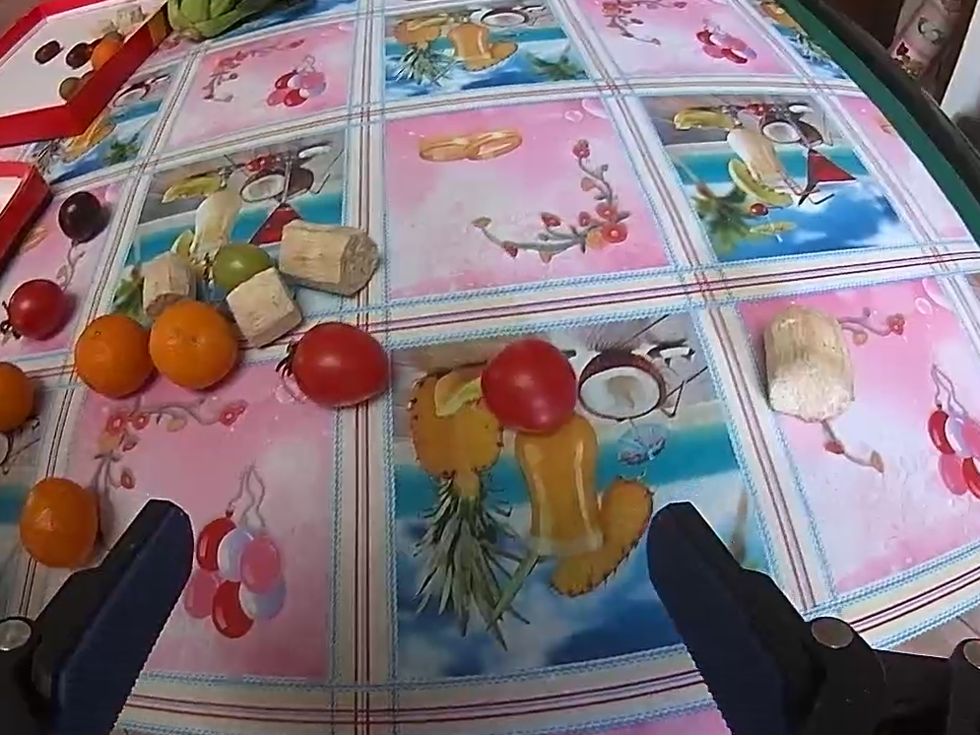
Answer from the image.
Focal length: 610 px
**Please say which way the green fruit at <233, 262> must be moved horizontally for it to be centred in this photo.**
right

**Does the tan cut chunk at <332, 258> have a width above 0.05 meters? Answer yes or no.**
no

